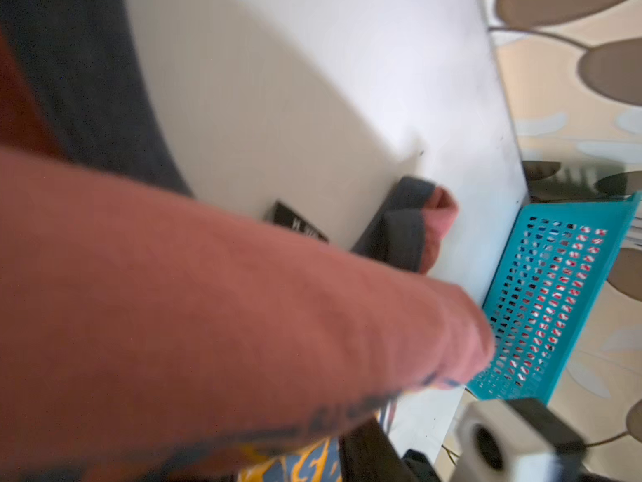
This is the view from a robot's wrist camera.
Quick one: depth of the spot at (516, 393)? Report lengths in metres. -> That's 0.419 m.
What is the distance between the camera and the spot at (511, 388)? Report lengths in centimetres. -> Its depth is about 42.4 cm.
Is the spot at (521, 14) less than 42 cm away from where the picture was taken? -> Yes.
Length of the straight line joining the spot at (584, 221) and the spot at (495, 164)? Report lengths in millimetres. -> 196 mm
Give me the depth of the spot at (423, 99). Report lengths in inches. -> The camera is 5.9 in from the spot at (423, 99).
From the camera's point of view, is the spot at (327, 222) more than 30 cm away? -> No.
